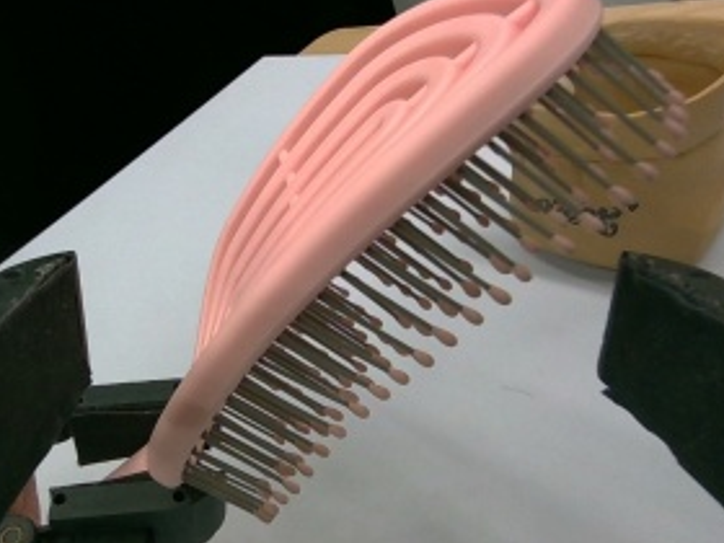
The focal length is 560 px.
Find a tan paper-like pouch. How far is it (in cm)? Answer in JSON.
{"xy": [694, 47], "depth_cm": 20.3}
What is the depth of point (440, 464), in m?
0.20
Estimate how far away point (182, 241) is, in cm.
39.4
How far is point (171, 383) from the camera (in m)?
0.16
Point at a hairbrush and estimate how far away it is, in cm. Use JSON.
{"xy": [484, 76], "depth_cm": 7.3}
